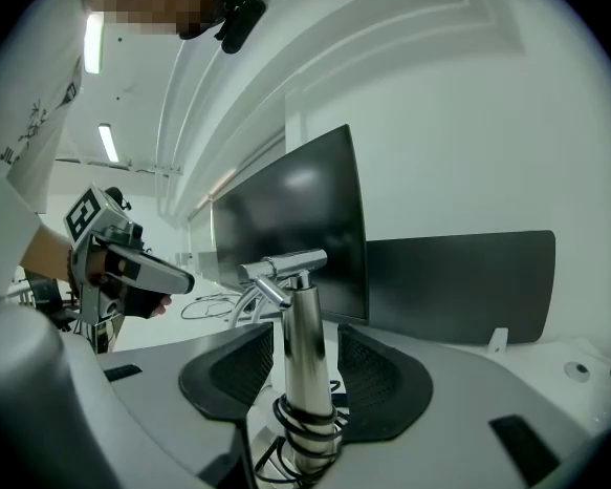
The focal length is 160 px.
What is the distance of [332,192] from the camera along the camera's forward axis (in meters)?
0.270

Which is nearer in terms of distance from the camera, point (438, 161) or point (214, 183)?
point (438, 161)

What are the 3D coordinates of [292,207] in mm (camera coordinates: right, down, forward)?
(-26, -79, 329)

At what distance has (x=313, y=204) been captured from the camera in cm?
29.7

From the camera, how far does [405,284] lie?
0.322 metres

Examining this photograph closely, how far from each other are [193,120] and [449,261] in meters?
1.561

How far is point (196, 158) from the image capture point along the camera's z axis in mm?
1337

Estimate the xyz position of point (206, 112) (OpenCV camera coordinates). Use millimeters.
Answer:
(-955, -1284, 1121)

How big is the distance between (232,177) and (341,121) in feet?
4.064

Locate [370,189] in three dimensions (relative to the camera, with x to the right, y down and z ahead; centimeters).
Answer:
(19.0, -16.1, 43.1)

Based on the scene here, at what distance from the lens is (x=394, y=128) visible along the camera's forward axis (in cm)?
36.0

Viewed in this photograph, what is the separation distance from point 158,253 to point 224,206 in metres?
3.379

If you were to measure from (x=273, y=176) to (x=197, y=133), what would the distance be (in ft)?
5.876

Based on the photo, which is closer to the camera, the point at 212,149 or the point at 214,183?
the point at 212,149

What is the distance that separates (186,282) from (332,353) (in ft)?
1.101

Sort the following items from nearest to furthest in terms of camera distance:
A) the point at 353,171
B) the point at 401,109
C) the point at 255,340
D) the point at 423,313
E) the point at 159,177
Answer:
the point at 255,340 → the point at 353,171 → the point at 423,313 → the point at 401,109 → the point at 159,177

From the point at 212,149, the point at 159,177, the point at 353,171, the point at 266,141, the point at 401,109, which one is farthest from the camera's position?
the point at 159,177

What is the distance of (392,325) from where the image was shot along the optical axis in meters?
0.341

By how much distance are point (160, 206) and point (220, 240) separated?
310.1cm

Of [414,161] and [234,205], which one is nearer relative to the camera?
[414,161]

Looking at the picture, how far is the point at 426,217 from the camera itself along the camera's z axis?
339 millimetres

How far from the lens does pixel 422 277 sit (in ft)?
0.972

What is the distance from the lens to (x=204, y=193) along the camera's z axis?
176.3cm
